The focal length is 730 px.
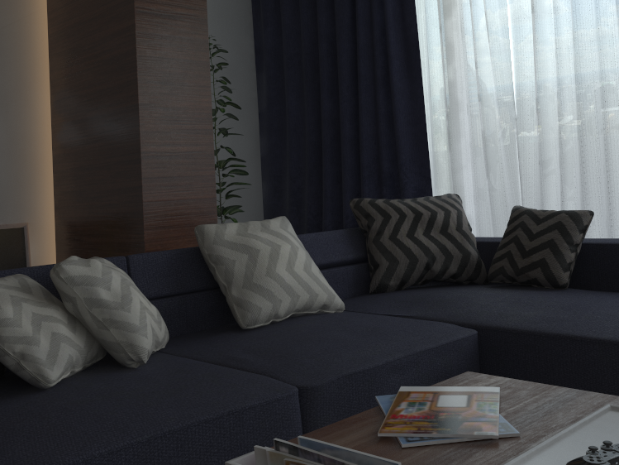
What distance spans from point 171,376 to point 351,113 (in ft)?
10.1

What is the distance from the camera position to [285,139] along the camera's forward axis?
543 cm

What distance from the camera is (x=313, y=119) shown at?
515 centimetres

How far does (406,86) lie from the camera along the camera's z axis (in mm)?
4535

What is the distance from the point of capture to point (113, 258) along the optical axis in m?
2.63

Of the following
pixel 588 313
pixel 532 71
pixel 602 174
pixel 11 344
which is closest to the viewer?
pixel 11 344

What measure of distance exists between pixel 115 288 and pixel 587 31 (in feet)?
9.07

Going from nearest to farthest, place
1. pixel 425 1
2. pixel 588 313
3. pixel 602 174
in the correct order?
1. pixel 588 313
2. pixel 602 174
3. pixel 425 1

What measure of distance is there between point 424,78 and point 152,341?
283 centimetres

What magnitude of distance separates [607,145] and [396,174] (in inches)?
56.2

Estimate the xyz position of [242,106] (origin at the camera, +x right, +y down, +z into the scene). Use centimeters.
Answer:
(-51, -95, 549)

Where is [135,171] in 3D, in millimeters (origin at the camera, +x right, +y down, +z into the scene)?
(-894, -315, 3799)

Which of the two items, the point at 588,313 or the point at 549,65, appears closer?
the point at 588,313

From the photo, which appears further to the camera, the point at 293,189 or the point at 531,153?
the point at 293,189

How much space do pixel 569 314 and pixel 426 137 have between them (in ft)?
6.93

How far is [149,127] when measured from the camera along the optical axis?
378cm

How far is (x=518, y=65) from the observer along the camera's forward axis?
13.1ft

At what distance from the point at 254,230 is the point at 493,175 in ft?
6.04

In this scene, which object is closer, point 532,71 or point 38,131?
point 532,71

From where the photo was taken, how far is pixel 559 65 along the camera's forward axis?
3800 millimetres

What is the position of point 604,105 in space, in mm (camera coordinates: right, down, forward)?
(1516, -646, 3641)

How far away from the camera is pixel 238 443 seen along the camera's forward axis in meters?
1.83

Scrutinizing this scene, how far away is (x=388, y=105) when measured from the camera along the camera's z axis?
15.3 feet
